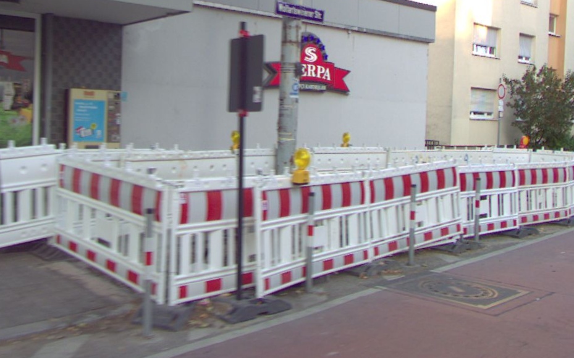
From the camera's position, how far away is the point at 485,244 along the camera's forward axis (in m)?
8.98

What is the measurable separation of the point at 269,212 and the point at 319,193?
87cm

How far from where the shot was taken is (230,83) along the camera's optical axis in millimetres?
11834

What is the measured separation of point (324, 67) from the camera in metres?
13.4

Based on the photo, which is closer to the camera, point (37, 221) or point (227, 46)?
point (37, 221)

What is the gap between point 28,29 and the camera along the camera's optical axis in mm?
9476

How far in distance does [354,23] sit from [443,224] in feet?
22.7

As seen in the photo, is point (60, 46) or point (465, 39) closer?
point (60, 46)

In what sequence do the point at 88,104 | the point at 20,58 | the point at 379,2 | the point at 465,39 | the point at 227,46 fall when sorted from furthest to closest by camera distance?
the point at 465,39 > the point at 379,2 > the point at 227,46 > the point at 88,104 > the point at 20,58

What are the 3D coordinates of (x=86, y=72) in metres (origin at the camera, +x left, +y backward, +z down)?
(3.29, -9.63, -1.67)

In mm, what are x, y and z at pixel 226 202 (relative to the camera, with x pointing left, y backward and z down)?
(533, -5314, 199)

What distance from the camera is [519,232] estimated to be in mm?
10077

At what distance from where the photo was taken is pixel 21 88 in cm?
881

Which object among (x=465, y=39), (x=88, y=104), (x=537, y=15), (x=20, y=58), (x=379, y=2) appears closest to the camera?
(x=20, y=58)

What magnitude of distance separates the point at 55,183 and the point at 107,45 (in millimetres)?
4117

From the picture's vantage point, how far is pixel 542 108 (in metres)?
28.5

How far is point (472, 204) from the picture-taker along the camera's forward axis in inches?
362

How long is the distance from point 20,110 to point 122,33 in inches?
87.0

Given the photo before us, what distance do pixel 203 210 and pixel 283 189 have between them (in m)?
0.84

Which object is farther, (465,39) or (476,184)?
(465,39)

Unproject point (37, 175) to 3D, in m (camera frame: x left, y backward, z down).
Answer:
(2.65, -6.24, -0.02)

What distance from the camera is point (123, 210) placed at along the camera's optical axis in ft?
17.9

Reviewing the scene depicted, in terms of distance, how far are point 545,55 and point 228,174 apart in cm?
2842
